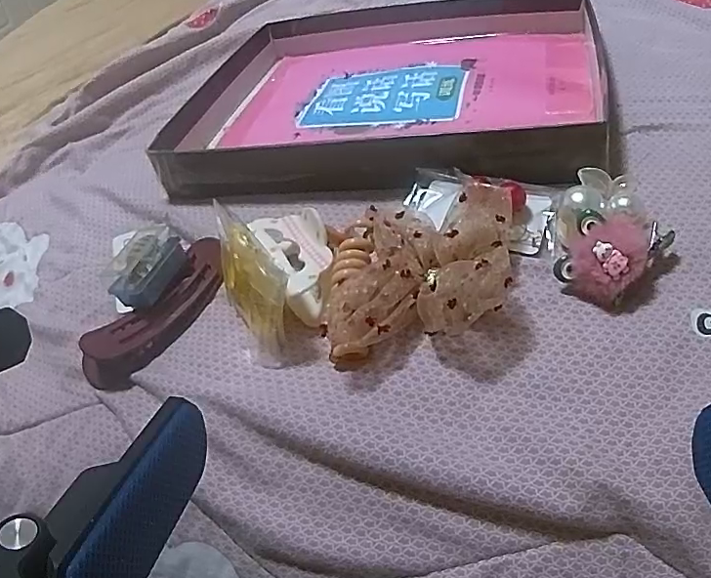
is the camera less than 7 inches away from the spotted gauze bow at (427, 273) no
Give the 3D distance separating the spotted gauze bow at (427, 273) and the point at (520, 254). Somewhere around 2.1 inches.
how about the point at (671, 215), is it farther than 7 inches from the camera yes
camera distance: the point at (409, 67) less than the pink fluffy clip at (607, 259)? no
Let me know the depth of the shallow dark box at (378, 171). About 13.8 inches.
